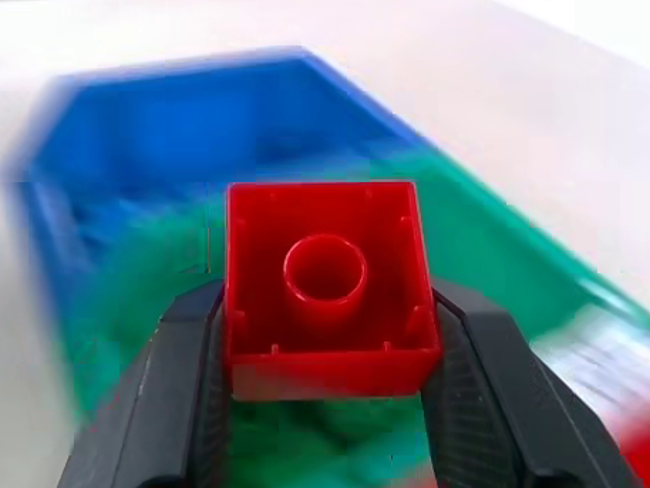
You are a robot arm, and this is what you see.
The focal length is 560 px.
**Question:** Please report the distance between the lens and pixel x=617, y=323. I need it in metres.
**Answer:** about 0.205 m

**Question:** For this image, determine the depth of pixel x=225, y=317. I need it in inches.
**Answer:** about 3.1 in

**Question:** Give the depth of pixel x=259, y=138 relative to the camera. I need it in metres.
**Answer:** about 0.350 m

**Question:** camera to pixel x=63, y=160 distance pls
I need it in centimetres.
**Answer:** about 28.5 cm

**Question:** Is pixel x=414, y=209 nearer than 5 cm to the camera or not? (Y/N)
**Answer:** N

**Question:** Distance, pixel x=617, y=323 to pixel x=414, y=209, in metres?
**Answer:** about 0.151 m

